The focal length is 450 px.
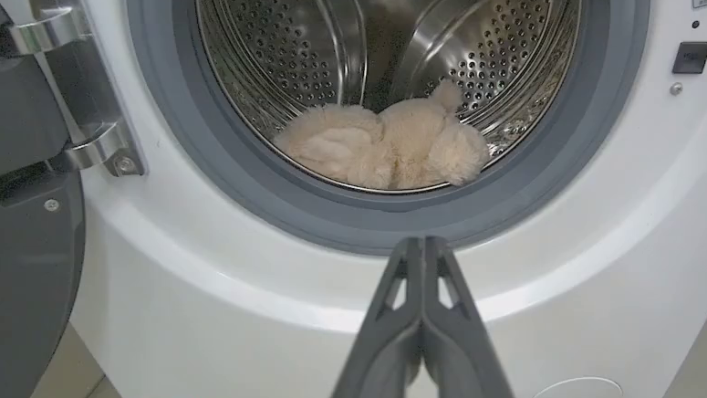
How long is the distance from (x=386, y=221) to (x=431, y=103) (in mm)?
166

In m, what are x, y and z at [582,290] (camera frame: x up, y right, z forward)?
(-0.083, 0.205, 0.374)

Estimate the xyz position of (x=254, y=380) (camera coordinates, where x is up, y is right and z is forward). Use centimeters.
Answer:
(-18.6, -10.0, 46.9)

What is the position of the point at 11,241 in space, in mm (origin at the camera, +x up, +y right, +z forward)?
(-26, -206, 300)

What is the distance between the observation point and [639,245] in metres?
0.342

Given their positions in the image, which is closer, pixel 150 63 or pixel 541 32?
pixel 150 63

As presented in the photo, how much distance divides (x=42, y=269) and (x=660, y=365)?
56.1 centimetres

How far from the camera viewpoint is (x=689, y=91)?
0.292 m

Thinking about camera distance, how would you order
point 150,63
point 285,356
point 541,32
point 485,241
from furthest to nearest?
point 541,32
point 285,356
point 485,241
point 150,63

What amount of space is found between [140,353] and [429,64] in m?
0.528

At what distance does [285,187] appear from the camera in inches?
15.92

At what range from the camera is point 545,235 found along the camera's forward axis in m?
0.371

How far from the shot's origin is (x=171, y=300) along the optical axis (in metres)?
0.412

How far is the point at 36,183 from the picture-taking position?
30.7 cm

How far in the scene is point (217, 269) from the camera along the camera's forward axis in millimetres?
411

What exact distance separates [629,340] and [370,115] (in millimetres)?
357

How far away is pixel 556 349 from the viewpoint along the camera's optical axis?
42.1 cm

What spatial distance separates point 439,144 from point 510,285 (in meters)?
0.150

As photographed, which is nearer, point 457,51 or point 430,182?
point 430,182

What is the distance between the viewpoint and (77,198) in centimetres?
33.5

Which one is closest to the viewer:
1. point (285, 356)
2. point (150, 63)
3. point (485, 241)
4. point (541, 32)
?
point (150, 63)

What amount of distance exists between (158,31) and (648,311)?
0.463 metres

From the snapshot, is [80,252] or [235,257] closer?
[80,252]
